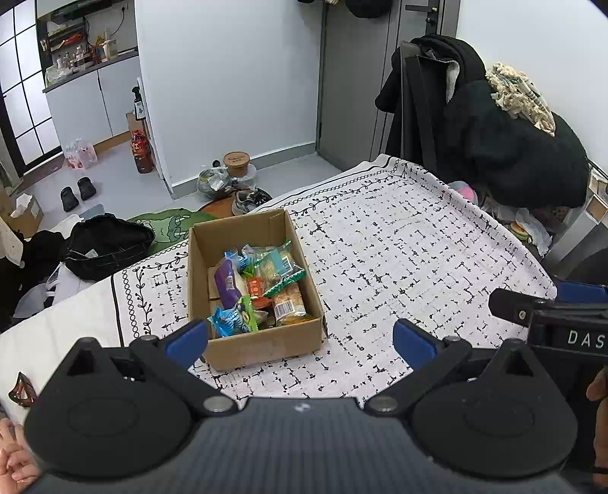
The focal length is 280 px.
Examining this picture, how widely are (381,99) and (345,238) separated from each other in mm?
563

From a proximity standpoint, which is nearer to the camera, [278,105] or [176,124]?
[176,124]

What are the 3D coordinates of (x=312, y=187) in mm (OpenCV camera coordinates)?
(26, -149, 628)

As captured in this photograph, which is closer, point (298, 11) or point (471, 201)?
point (471, 201)

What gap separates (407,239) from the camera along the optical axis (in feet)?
1.654

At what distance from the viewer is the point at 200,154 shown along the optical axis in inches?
52.06

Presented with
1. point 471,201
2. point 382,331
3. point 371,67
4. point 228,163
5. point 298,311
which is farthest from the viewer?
point 228,163

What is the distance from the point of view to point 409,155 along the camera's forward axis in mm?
671

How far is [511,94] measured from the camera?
0.439m

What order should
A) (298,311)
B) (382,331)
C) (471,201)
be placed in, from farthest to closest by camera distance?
(471,201) > (382,331) > (298,311)

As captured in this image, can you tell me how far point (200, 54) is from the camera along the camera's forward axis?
97.5cm

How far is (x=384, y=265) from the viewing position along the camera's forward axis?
18.44 inches

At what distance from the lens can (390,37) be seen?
0.892 metres

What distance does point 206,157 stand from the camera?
134.9cm

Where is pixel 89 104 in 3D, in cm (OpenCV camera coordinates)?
(-167.2, -117.5, 152.6)

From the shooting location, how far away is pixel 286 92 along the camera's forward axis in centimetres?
133.5

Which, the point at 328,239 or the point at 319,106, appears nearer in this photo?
the point at 328,239

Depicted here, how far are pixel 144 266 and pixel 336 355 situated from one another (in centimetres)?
36.1

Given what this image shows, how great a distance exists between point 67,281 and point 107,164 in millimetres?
1288

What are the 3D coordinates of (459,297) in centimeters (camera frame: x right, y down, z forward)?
(26.4, 7.4, 41.4)

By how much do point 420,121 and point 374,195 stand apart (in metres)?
0.208

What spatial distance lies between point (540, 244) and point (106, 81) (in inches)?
105.66

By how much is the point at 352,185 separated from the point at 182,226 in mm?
873
